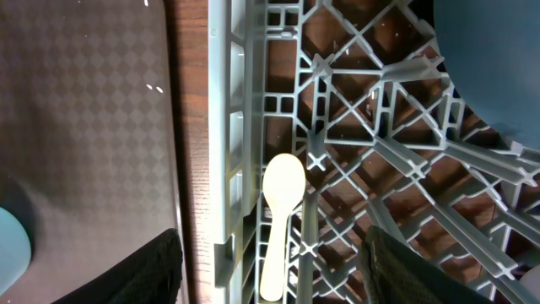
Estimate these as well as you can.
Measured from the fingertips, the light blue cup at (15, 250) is 13.6 inches away.
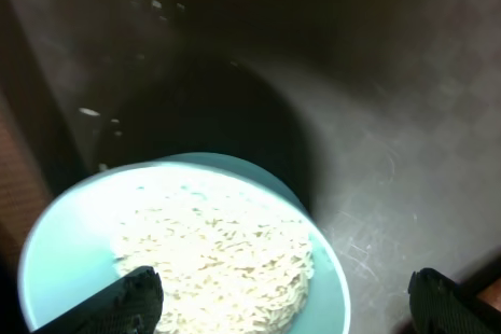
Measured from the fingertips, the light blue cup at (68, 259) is 3.7 inches away.
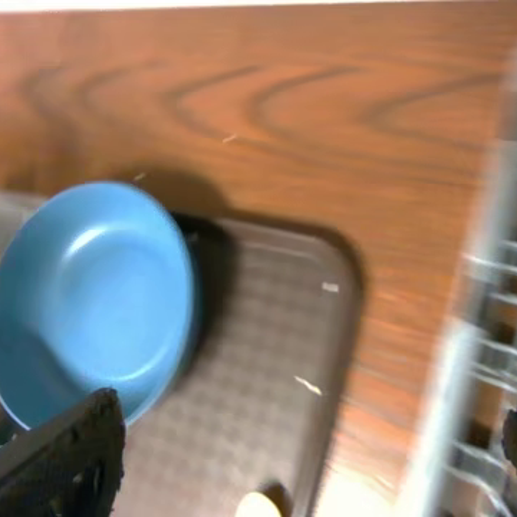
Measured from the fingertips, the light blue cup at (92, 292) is 14.8 inches away.
